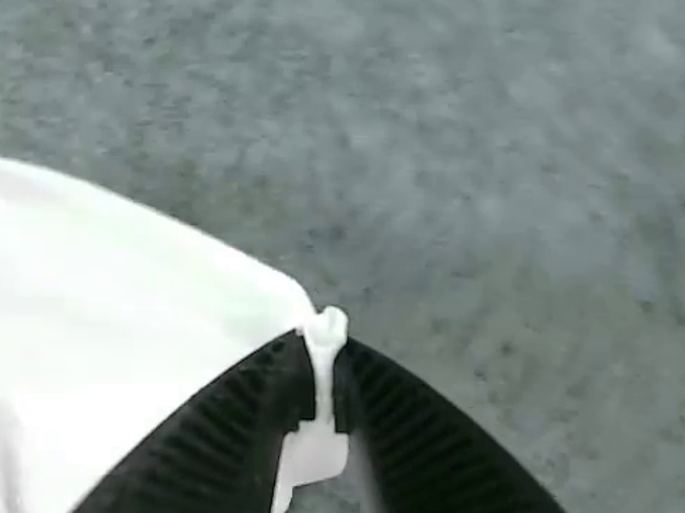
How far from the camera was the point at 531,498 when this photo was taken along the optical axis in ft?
0.28

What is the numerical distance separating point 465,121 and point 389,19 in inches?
1.43

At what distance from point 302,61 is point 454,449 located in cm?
12.2

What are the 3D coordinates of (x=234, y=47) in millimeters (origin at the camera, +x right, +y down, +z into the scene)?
(-30, -58, 180)

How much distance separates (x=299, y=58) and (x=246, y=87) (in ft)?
0.06

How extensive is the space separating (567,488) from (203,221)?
0.15m

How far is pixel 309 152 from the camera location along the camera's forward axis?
7.28 inches

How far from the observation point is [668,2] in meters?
0.19

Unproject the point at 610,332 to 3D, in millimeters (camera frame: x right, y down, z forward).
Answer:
(87, 25, 207)

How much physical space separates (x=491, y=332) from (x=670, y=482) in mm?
88

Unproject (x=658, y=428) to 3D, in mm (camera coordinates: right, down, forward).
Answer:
(108, 59, 215)

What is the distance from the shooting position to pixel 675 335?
210 mm

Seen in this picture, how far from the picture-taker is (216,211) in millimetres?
185

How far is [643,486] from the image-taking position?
0.22 meters

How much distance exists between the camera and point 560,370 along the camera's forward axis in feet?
0.68

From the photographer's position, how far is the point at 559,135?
0.19 m

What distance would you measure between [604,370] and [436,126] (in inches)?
3.86

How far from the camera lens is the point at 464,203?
0.634 feet
